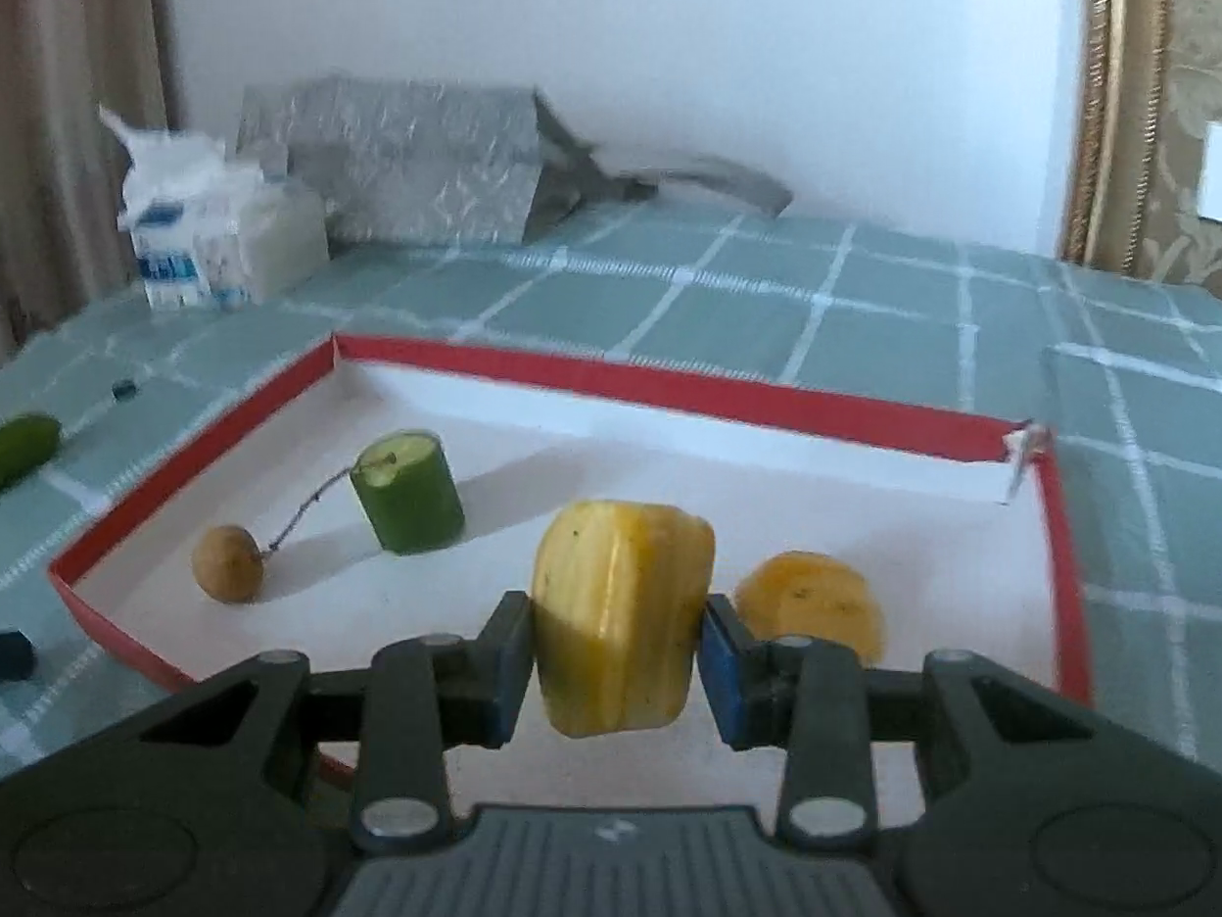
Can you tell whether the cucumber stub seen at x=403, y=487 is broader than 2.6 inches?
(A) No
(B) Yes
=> A
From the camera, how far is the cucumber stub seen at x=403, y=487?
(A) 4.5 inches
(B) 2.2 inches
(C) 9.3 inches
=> C
